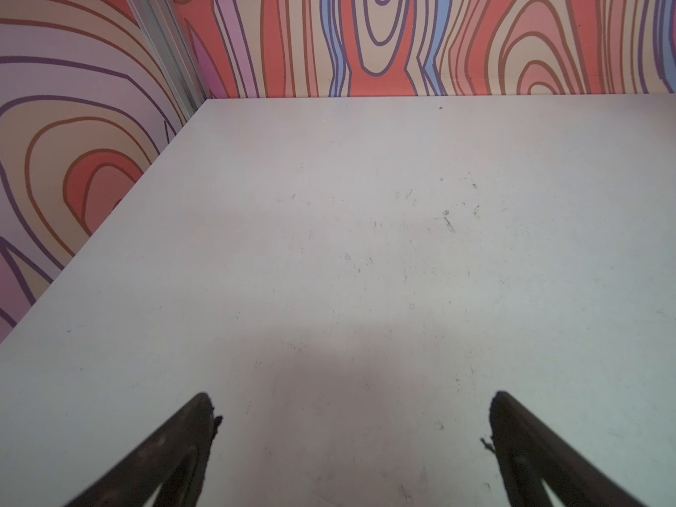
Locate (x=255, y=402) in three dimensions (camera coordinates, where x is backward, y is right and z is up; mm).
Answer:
(-165, -46, -79)

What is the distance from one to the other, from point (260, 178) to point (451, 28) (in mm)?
286

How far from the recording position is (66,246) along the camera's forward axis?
288 millimetres

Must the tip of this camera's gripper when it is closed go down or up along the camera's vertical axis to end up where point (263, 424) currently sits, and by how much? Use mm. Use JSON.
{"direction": "down", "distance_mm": 37}

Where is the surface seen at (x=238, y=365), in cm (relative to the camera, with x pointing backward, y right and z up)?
(-17.9, -6.1, -6.4)

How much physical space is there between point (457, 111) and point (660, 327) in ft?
0.872

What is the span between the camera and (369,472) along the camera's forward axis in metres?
0.139

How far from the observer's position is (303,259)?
0.729 feet

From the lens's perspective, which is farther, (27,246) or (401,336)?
(27,246)

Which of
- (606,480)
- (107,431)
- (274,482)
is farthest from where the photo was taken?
(107,431)

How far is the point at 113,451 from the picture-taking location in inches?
6.28

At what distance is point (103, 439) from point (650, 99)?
0.574 metres

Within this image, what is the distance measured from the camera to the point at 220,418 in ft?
0.531

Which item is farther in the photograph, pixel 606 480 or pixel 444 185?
pixel 444 185

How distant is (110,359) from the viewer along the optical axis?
0.627 ft

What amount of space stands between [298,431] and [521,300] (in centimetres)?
15.7

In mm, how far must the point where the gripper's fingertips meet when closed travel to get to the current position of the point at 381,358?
80

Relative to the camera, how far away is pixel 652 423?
5.35 inches

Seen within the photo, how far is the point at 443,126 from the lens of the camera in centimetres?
31.4

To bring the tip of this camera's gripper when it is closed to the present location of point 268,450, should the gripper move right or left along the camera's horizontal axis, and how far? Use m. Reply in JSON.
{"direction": "left", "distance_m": 0.040}

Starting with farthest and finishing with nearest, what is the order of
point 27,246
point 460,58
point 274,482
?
1. point 460,58
2. point 27,246
3. point 274,482

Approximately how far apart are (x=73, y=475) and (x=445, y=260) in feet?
0.802

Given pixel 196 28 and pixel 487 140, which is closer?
pixel 487 140

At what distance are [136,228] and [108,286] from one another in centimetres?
5.7

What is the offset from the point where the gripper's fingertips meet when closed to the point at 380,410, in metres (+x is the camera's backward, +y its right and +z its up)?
(-0.060, 0.020, -0.030)

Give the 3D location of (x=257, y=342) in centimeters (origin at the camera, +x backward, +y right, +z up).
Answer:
(-18.6, -5.1, -5.3)

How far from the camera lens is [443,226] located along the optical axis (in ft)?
0.742
